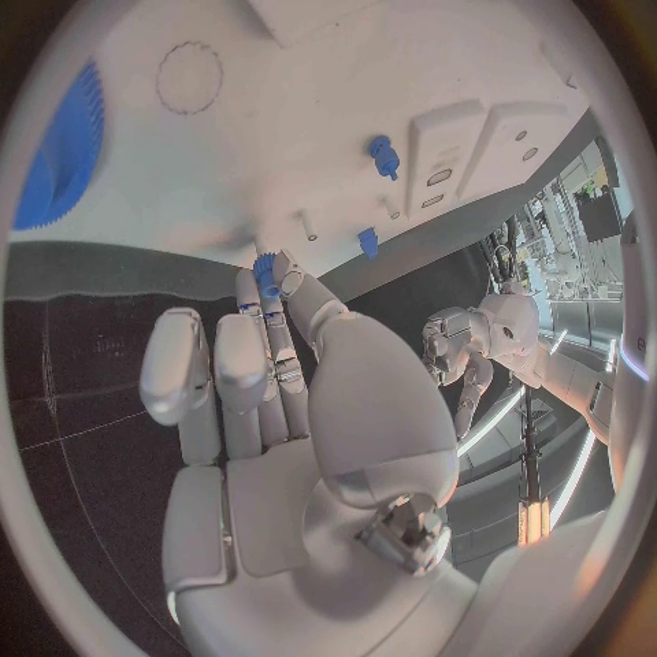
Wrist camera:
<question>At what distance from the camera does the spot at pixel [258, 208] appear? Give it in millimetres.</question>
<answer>106 mm</answer>
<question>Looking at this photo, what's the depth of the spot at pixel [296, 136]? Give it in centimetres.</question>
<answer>6.9 cm</answer>
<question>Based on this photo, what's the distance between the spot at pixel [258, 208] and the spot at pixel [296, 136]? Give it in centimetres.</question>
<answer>4.9 cm</answer>
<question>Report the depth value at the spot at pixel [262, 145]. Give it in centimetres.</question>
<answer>6.7 cm</answer>
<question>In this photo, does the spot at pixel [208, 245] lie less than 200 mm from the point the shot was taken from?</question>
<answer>yes</answer>
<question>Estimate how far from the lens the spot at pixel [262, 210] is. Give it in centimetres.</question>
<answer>10.9 cm</answer>
